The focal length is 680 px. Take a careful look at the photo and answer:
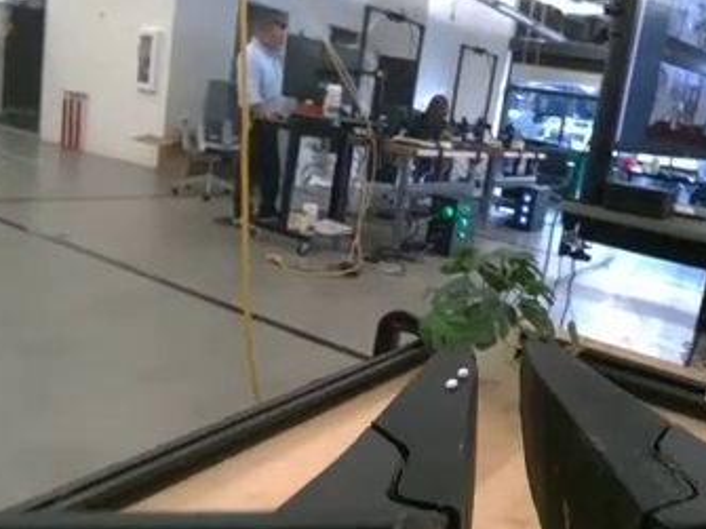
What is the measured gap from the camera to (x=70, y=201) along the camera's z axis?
5284mm

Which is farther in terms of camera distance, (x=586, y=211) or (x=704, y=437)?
(x=586, y=211)

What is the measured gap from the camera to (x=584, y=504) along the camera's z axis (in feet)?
0.246

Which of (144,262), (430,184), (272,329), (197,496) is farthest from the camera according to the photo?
(430,184)

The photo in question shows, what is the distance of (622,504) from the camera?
0.063 m

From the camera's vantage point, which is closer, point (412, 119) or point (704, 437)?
point (704, 437)

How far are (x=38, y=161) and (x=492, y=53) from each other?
3753mm

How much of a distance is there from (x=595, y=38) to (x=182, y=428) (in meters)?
3.969

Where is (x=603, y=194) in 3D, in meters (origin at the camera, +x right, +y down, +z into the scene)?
(0.468, -0.130, 1.225)

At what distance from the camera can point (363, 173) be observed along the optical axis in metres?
4.584

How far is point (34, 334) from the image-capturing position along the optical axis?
2.859 metres

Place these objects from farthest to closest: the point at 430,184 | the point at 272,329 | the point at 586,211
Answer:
the point at 430,184, the point at 272,329, the point at 586,211

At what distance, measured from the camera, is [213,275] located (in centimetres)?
392.4

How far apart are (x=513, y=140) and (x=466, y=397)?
4.905 metres

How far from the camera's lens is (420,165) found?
4.773m

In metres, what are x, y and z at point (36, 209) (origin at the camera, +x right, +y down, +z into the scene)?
(-2.139, -0.381, 4.899)

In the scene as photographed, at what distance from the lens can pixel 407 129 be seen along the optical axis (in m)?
4.757

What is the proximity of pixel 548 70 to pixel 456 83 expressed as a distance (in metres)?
0.678

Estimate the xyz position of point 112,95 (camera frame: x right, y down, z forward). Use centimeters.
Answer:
(-203.3, -144.9, 603.5)

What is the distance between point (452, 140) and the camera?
4743 millimetres

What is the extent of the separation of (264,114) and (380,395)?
4177 mm

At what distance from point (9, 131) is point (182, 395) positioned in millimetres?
4933
